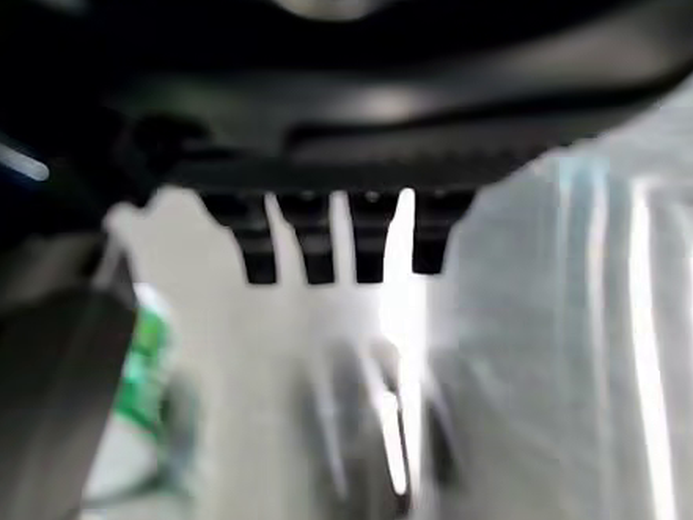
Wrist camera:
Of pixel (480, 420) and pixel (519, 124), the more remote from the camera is pixel (480, 420).
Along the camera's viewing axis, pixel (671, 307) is 216 millimetres out.
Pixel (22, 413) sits 71 millimetres from the camera.
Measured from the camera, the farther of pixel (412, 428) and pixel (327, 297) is pixel (327, 297).
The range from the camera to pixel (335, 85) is 58 millimetres.
